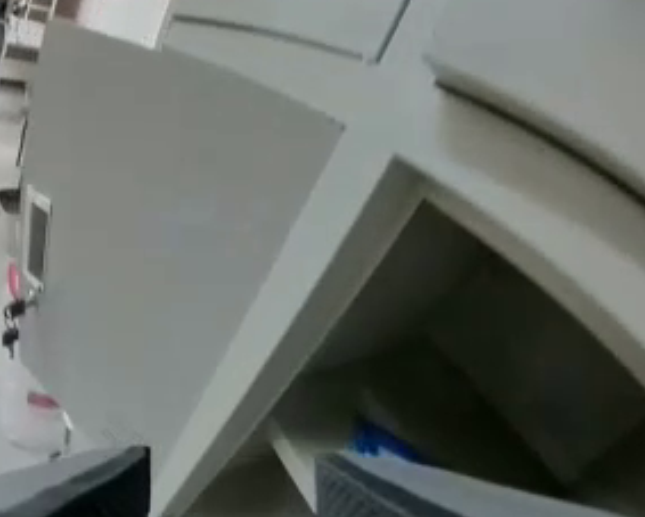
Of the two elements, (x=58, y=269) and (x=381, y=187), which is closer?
(x=381, y=187)

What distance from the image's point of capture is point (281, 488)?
42.5 centimetres

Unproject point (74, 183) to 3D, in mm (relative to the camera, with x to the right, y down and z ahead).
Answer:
(-192, -65, 223)

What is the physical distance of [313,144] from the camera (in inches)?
6.52

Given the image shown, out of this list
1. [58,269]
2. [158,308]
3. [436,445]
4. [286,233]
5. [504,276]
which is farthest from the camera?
[504,276]

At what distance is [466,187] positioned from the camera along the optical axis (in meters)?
0.125

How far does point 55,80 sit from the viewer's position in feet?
0.664

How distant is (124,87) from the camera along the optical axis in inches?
7.35

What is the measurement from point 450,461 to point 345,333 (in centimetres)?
19.2

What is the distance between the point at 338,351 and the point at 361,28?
282 mm

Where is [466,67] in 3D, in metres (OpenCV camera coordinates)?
(0.049, -0.061, 0.107)

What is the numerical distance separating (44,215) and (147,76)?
17.6 centimetres

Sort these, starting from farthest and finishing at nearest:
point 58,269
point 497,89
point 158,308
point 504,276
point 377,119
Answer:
point 504,276 > point 58,269 > point 158,308 > point 377,119 > point 497,89

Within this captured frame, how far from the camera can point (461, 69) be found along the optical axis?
0.108 metres

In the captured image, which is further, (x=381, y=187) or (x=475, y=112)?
(x=381, y=187)

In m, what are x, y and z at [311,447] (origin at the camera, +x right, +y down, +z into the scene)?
(-0.003, 0.152, 0.257)

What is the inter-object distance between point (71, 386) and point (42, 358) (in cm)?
6.0

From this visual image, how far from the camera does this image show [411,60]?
138 mm

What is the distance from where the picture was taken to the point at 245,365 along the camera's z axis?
201mm

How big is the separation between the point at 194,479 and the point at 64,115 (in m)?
0.331

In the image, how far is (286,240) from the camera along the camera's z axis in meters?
0.182

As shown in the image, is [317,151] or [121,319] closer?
[317,151]

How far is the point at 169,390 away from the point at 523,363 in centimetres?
47.3
